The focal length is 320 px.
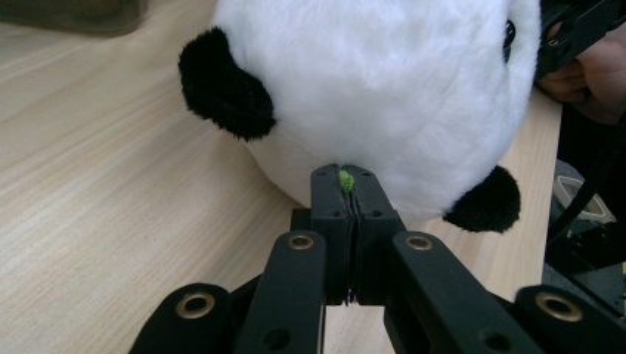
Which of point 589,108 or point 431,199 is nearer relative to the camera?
point 431,199

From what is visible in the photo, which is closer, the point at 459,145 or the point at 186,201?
the point at 459,145

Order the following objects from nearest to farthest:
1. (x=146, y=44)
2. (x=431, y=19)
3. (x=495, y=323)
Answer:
(x=495, y=323), (x=431, y=19), (x=146, y=44)

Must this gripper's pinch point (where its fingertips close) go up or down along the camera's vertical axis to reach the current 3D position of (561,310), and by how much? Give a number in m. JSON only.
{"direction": "down", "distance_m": 0.017}

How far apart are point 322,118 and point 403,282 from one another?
5.7 cm

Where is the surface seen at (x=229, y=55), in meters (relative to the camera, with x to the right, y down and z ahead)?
(-0.026, -0.038, 0.099)

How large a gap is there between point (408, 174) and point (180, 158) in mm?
103

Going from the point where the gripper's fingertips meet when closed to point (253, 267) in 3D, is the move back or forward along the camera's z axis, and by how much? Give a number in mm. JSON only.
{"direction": "forward", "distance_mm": 22}

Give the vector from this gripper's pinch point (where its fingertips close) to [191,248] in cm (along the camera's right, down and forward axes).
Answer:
(-6.0, 2.3, 1.8)

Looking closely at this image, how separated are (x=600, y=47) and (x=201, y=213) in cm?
30.8

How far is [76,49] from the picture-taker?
165 millimetres

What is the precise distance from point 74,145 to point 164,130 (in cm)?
3.7

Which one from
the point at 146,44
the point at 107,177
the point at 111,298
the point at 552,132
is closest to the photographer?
the point at 111,298

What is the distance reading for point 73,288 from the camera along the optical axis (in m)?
0.11

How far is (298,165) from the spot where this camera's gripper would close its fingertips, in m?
0.02

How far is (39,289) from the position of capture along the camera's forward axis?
0.11 metres

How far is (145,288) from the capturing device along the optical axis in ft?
0.39

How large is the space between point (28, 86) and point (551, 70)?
314 millimetres

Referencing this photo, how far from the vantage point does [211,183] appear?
5.85 inches

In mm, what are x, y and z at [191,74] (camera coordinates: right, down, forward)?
(-36, -31, 96)

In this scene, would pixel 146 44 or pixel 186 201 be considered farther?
pixel 146 44

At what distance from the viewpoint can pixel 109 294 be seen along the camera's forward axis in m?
0.11

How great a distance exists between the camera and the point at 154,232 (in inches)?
5.09

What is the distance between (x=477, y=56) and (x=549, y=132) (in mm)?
236

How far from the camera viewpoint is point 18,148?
131mm

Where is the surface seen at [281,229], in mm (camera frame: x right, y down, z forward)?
(-14, 24, 147)

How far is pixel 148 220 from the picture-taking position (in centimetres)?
13.1
